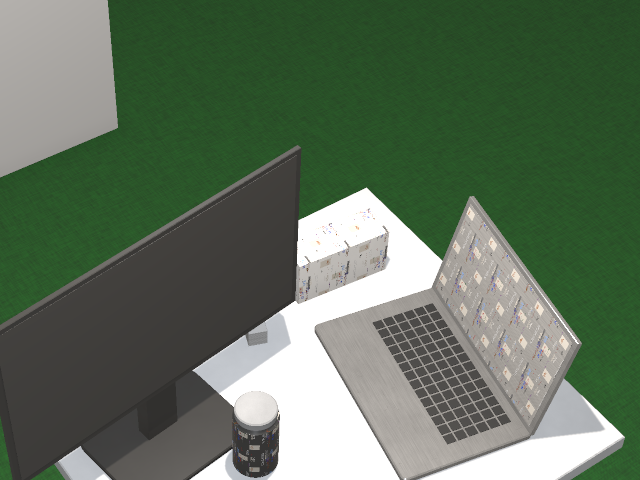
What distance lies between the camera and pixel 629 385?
10.769ft

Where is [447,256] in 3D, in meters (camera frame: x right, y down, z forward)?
(0.209, 0.027, 2.387)

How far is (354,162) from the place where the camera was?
12.330 feet

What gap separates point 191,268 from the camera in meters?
2.002

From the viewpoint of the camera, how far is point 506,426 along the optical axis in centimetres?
224.3

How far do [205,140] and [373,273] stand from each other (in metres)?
1.417

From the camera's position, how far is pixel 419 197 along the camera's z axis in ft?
12.065

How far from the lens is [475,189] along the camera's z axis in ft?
12.158

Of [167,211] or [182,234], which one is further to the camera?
[167,211]

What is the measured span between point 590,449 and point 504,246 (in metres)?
0.337

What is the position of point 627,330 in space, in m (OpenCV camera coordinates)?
(0.716, 0.211, 3.396)

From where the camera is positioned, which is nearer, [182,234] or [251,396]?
[182,234]

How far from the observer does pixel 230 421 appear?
7.323 feet

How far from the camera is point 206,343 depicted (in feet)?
7.026

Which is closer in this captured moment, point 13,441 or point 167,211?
point 13,441

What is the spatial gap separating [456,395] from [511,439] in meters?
0.114

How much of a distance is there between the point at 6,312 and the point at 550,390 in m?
1.594

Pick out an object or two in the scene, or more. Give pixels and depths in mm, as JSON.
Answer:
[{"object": "box", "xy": [340, 254], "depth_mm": 2384}, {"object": "monitor", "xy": [151, 337], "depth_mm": 2027}]
